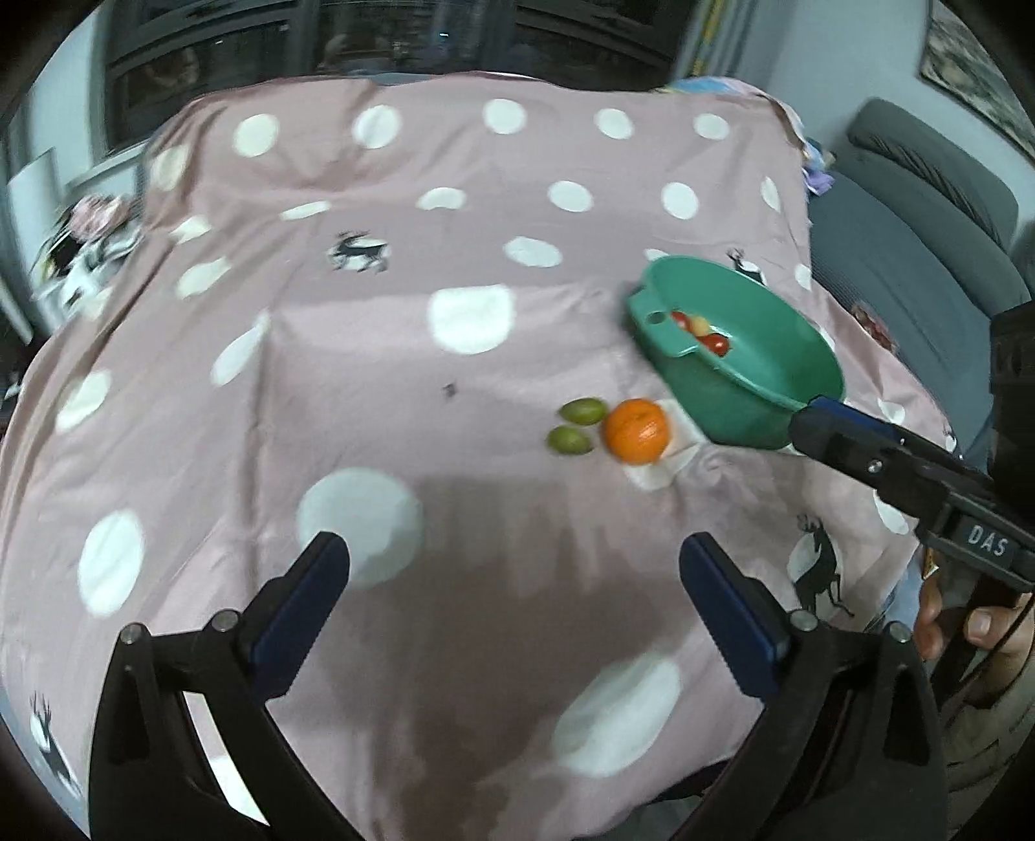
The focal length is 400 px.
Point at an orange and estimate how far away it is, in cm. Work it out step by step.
Location: (638, 436)
Edge pixels: (614, 455), (661, 408)
Size in the image = sqrt((661 - 614)^2 + (455 - 408)^2) = 66 px
Physical size: about 4.3 cm
Distance = focal length * physical size / size in the image = 400 * 4.3 / 66 = 26.1 cm
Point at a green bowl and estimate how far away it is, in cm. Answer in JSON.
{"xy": [742, 398], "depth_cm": 23.8}
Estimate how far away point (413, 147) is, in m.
0.47
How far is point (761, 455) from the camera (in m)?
0.24
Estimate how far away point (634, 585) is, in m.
0.20
